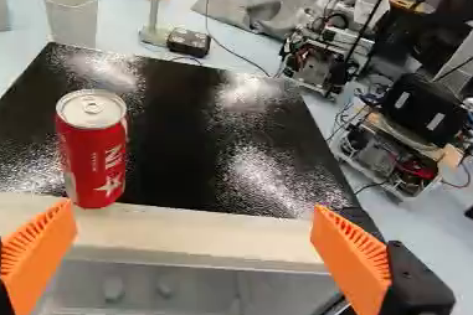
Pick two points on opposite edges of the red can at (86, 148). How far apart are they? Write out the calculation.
Real size ≈ 5.8 cm
Edge pixels: (60, 150), (127, 146)
Apparent size = √((127 - 60)² + (150 - 146)²) = 67 px
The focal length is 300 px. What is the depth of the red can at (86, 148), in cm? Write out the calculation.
Distance from the camera = focal length · real size / apparent size = 300 · 5.8 / 67 = 26.0 cm
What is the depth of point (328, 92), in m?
2.327
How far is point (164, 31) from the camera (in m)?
2.576
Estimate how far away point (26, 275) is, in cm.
12.7
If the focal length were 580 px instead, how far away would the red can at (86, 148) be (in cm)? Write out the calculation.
Distance from the camera = focal length · real size / apparent size = 580 · 5.8 / 67 = 50.2 cm
